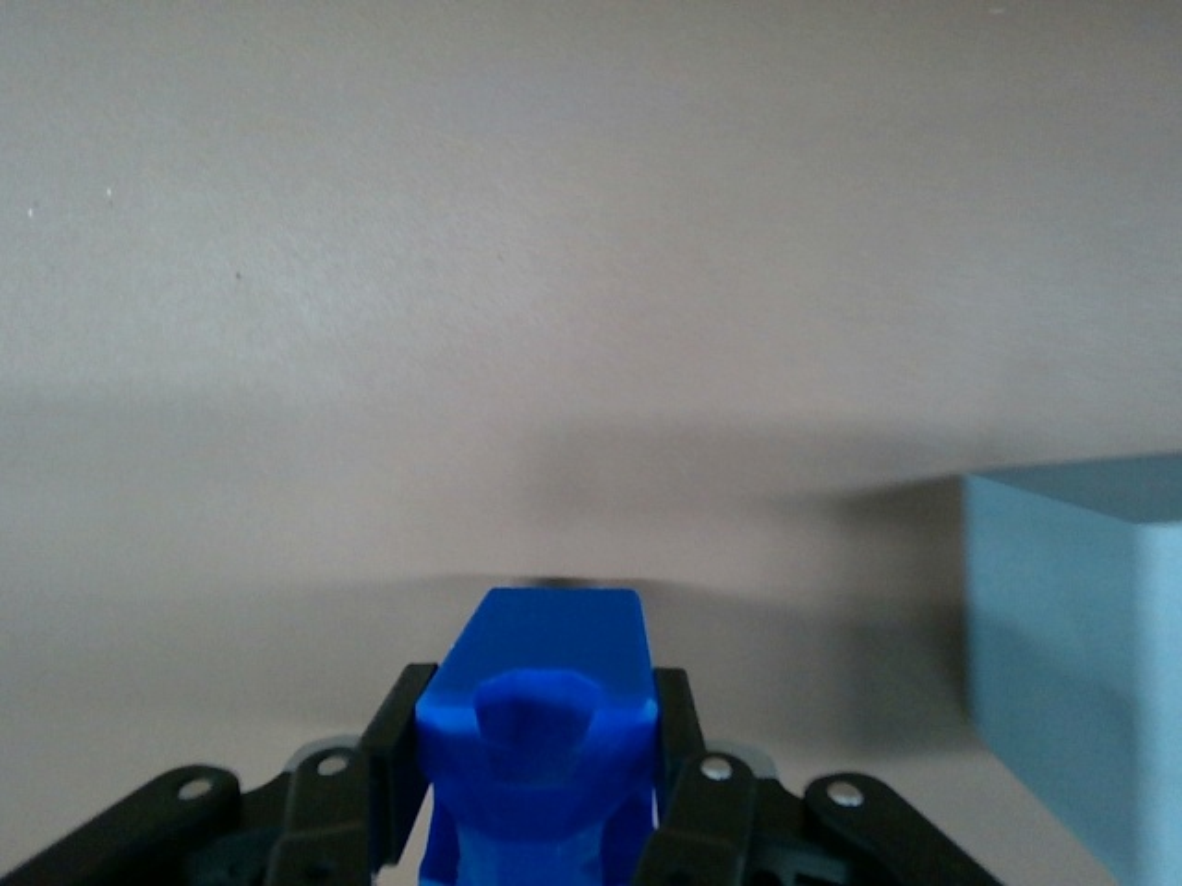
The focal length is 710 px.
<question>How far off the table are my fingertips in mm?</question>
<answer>79</answer>
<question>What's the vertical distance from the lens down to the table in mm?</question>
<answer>228</answer>
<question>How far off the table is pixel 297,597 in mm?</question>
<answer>0</answer>
